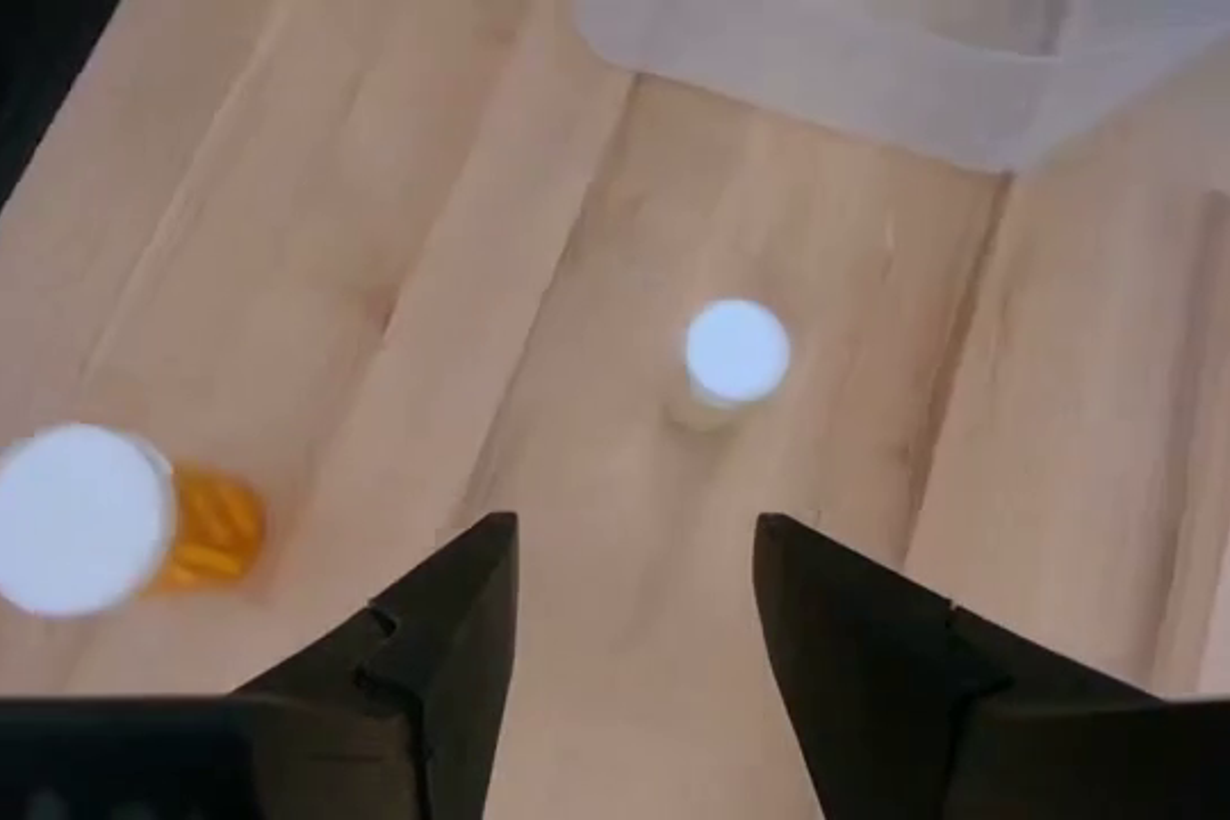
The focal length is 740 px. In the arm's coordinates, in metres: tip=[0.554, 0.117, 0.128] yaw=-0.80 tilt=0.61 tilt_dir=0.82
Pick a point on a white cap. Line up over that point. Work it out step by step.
White cap: at (76, 504)
Spot straight below the gripper: (623, 576)
Gap right in the picture ~ -0.132 m
Gap up in the picture ~ 0.013 m
Picture right, in the arm's axes = (cos(yaw), sin(yaw)) = (cos(-0.80), sin(-0.80)) = (0.697, -0.717)
Picture up, in the arm's axes = (-sin(yaw), cos(yaw)) = (0.717, 0.697)
Move = gap right * picture right + gap up * picture up = -0.132 * (0.697, -0.717) + 0.013 * (0.717, 0.697) = (-0.083, 0.104) m
Goal = tip + move = (0.554, 0.117) + (-0.083, 0.104) = (0.471, 0.221) m
Distance to move = sqrt((-0.083)**2 + 0.104**2) = 0.133 m
Lined up already (within 0.02 m)? 0.133 >= 0.02, so no
